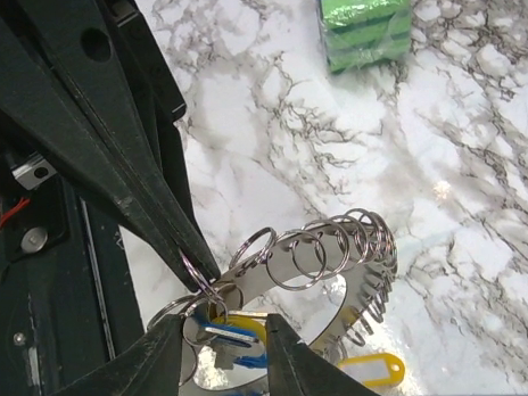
the green sponge pack at (365, 23) left-right relation to gripper - Right.
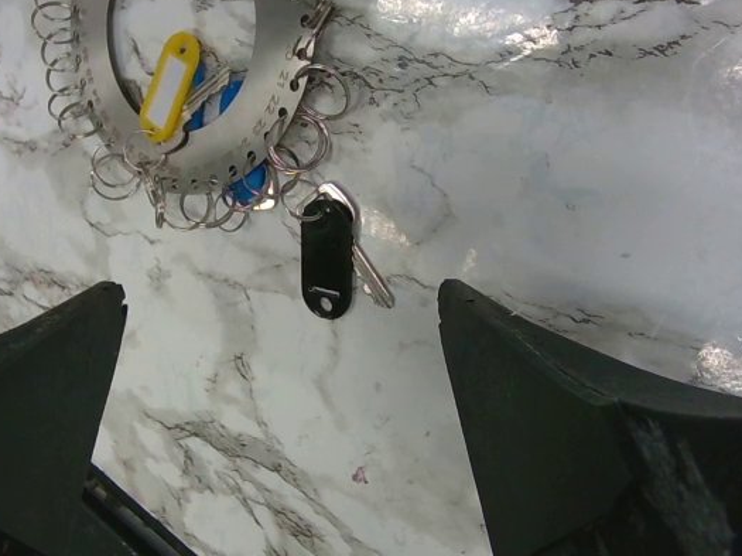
the yellow key at (170, 88) left-right relation to gripper - Left.
